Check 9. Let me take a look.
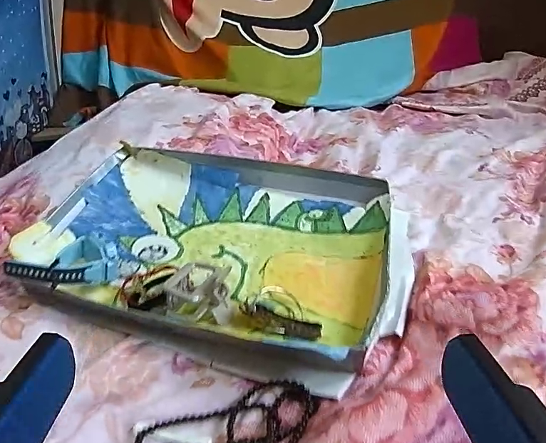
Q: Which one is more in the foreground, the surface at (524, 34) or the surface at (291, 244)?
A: the surface at (291, 244)
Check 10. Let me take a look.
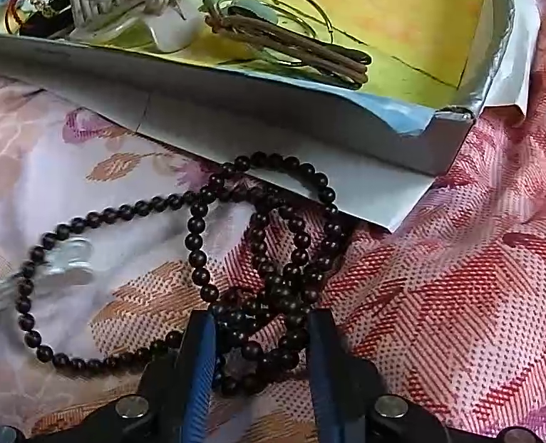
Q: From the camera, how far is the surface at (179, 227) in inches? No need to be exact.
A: 6 in
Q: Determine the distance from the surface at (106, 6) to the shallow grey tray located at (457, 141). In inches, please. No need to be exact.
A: 6 in
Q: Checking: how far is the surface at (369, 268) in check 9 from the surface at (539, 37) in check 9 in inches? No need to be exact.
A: 66 in
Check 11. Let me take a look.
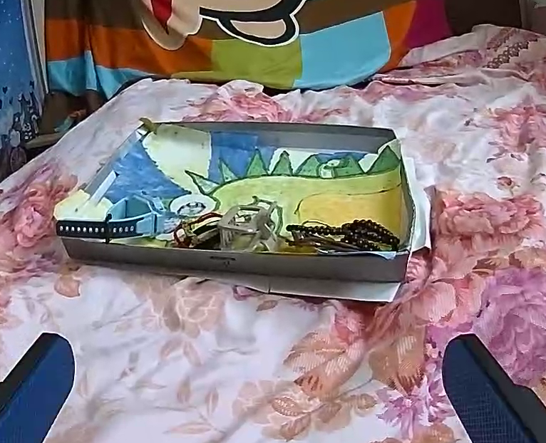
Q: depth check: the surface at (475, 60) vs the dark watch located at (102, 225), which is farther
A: the surface at (475, 60)
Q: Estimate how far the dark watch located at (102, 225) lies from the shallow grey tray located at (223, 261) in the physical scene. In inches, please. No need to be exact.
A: 5 in
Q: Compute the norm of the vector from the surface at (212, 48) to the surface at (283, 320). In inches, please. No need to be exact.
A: 47 in
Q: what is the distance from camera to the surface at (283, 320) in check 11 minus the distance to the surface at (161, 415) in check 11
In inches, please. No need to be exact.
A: 4 in
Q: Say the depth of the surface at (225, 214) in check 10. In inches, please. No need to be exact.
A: 6 in
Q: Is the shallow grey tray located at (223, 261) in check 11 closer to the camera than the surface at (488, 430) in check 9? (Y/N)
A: N
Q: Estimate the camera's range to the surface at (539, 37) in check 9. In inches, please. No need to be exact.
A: 58 in
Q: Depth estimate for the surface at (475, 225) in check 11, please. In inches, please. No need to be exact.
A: 16 in
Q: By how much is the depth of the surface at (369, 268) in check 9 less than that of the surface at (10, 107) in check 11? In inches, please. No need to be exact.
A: 29 in
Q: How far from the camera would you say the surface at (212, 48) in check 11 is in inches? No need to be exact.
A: 53 in
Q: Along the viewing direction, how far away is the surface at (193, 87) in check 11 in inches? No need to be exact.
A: 38 in
